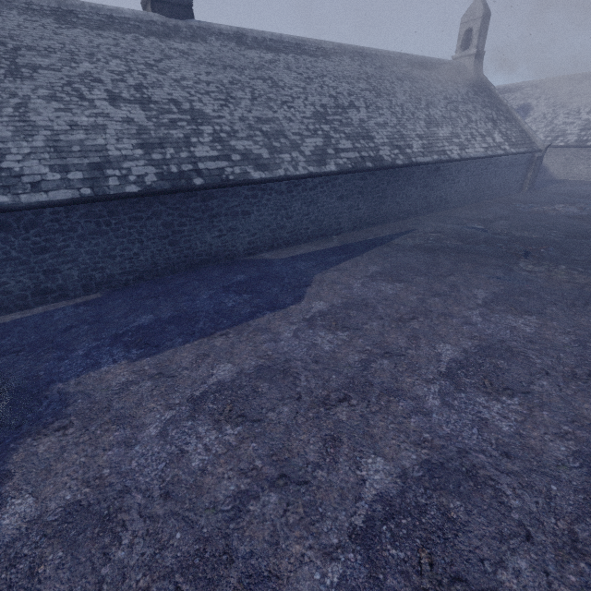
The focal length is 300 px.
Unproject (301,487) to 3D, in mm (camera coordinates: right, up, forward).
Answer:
(79, -2535, 3910)

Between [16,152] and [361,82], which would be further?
[361,82]

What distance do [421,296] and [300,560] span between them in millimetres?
6922

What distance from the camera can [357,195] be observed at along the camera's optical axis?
13969mm

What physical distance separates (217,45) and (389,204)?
11014 millimetres

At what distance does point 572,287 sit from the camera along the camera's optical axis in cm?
859

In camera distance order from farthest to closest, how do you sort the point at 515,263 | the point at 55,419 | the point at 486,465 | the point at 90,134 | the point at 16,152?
the point at 515,263 > the point at 90,134 > the point at 16,152 > the point at 55,419 > the point at 486,465

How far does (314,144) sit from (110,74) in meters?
7.85

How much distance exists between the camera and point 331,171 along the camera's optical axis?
12.4 meters

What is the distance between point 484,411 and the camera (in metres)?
4.87

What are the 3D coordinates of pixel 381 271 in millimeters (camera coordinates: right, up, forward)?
(2954, 806, 10109)

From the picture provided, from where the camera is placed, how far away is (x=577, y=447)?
4258 mm

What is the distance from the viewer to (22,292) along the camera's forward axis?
841 cm

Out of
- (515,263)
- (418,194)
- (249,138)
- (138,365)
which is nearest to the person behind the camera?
(138,365)

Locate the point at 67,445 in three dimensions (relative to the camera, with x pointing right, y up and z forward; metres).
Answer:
(-3.54, -2.33, 4.59)

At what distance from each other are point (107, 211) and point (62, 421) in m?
6.22

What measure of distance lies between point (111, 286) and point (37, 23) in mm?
9732

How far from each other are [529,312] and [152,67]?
599 inches

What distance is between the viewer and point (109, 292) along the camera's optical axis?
9.47m

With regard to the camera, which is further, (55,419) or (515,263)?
(515,263)

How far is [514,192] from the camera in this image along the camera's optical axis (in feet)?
73.7

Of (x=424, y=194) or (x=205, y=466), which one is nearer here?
(x=205, y=466)

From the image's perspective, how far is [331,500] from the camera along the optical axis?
3756 millimetres
